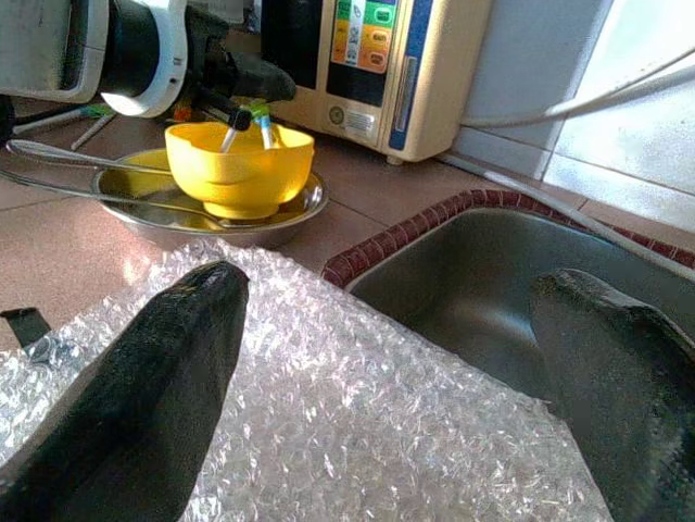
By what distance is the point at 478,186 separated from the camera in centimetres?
47.8

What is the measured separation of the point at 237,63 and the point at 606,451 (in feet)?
0.906

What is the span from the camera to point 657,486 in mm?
62

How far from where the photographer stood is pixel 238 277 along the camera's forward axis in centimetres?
9.5

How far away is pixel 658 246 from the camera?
1.363 ft

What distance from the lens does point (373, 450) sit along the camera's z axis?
5.87 inches

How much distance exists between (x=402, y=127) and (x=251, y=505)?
0.377 m

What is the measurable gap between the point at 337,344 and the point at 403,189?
0.916 feet

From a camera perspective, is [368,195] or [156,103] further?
[368,195]

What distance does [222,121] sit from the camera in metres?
0.274

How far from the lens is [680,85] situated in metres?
0.423

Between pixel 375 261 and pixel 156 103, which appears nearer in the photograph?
pixel 156 103

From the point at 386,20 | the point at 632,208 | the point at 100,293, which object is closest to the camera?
the point at 100,293

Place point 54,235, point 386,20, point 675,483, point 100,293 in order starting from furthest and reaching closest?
1. point 386,20
2. point 54,235
3. point 100,293
4. point 675,483

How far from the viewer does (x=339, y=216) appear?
14.41 inches

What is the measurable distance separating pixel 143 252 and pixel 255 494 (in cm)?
19.1

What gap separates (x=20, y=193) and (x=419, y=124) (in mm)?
344

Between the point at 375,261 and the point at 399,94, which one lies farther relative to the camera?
the point at 399,94

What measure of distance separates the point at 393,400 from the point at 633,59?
464mm

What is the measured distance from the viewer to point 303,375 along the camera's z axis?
17.3cm

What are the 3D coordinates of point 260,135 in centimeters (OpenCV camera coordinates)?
(-6.5, -9.0, 32.4)

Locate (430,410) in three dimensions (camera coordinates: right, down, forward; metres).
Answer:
(0.031, 0.058, 0.163)

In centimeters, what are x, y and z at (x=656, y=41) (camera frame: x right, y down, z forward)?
(30.3, -21.0, 42.4)
